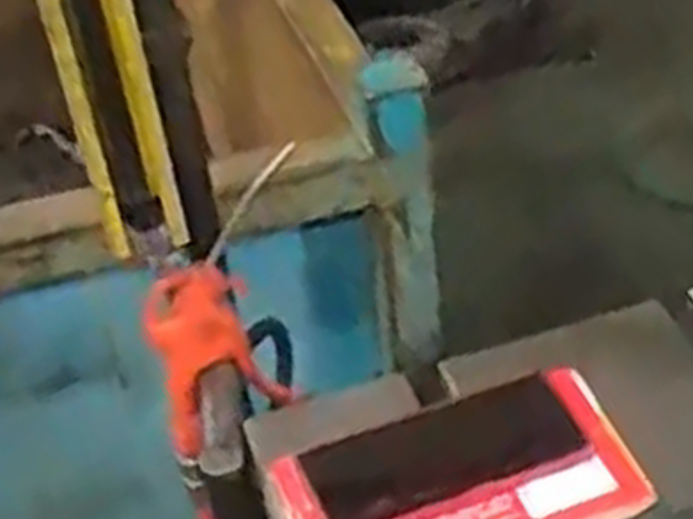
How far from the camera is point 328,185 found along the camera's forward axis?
1089 mm

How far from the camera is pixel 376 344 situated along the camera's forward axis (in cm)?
119.0

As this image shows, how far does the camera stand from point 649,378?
856 mm

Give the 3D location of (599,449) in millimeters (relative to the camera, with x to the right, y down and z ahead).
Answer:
(153, 114, 809)

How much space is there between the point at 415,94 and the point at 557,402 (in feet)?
1.073

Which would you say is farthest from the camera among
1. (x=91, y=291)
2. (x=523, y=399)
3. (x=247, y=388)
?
(x=91, y=291)

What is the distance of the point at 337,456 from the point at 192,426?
135mm

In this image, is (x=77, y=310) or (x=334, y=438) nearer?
(x=334, y=438)

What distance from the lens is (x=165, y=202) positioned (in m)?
0.831

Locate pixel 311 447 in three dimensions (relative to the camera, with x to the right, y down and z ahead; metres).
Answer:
(-0.022, 0.116, 0.835)

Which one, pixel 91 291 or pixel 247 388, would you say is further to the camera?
pixel 91 291

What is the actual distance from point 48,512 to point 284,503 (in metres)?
0.540

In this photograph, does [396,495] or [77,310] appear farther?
[77,310]

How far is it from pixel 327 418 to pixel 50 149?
1362 mm

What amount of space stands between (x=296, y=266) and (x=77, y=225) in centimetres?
19.7

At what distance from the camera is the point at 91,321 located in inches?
45.17

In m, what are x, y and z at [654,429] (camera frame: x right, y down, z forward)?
(0.195, 0.108, 0.850)

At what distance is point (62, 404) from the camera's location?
1209 mm

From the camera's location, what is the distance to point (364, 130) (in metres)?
1.066

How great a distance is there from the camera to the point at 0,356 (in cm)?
115.8

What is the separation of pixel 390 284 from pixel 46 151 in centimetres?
108.1

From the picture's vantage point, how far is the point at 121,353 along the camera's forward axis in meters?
1.187

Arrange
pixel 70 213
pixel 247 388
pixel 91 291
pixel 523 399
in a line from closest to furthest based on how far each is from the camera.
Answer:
pixel 523 399
pixel 247 388
pixel 70 213
pixel 91 291
